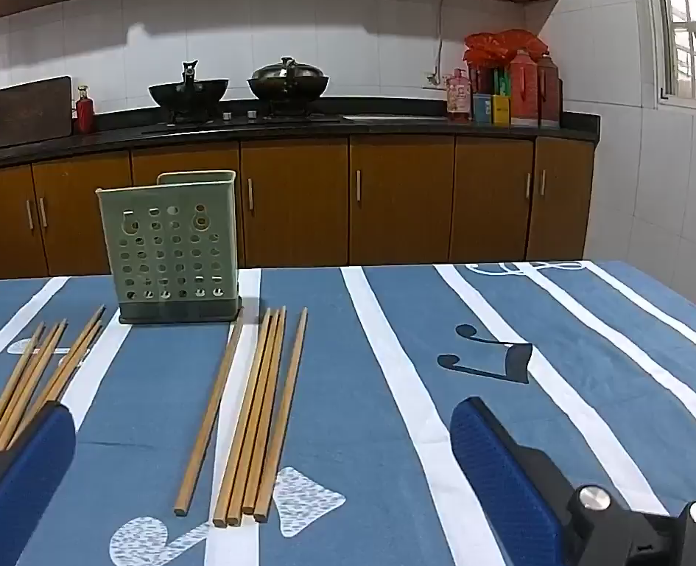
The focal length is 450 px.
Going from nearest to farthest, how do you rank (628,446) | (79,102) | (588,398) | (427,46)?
(628,446)
(588,398)
(79,102)
(427,46)

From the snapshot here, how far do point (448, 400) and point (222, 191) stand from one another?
268mm

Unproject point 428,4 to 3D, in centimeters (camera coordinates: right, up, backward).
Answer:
(46.4, 137.9, -195.3)

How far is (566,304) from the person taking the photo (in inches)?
20.59

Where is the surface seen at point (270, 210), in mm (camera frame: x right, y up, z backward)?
(-269, 257, -1568)

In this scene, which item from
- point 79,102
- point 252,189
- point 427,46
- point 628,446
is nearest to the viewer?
point 628,446

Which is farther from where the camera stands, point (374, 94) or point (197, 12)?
point (374, 94)

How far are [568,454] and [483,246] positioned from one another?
1.63 meters

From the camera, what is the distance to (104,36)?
164.0cm

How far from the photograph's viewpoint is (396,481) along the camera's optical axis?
0.860 feet

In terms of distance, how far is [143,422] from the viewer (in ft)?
0.96

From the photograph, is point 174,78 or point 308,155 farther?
point 174,78

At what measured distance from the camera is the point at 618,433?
29.6cm

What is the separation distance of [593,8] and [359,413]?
2.16 m

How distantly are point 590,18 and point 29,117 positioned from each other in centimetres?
265.7

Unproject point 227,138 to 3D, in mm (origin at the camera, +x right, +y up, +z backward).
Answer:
(-396, 495, -1445)

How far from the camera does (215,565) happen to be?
19.4 cm

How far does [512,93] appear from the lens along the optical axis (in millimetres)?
1886

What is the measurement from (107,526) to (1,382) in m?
0.21

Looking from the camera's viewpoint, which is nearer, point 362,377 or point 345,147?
point 362,377

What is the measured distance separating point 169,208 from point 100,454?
235mm

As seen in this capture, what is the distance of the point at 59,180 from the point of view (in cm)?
132.4

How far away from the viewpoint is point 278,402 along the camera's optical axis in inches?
13.03
